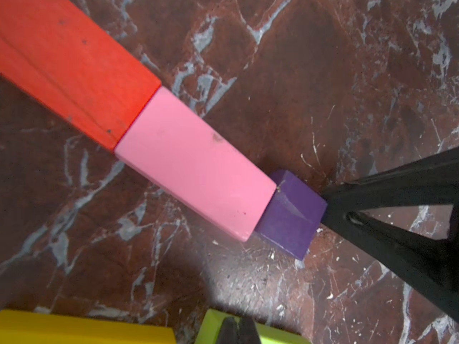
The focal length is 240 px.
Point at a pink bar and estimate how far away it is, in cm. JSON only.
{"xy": [194, 172], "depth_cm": 9.2}
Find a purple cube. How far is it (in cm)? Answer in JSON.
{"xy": [292, 217], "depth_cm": 11.1}
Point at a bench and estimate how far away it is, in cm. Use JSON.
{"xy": [342, 73], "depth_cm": 14.3}
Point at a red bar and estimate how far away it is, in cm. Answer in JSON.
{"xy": [38, 58], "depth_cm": 7.2}
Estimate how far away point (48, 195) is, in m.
0.09
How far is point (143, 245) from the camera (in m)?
0.10
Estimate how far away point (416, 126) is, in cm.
17.3
